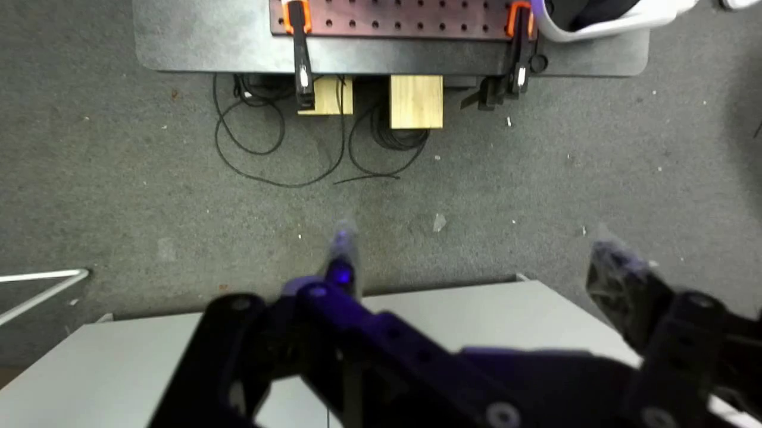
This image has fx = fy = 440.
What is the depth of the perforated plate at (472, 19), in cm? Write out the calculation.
True size: about 19.6 cm
Edges: (312, 20), (506, 20)
Size in pixels = 506 - 312 = 194 px
Distance from the camera = focal length * true size / size in pixels = 440 * 19.6 / 194 = 44.5 cm
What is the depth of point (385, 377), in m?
0.09
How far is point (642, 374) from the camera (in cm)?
7.9
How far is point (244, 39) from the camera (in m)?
0.43
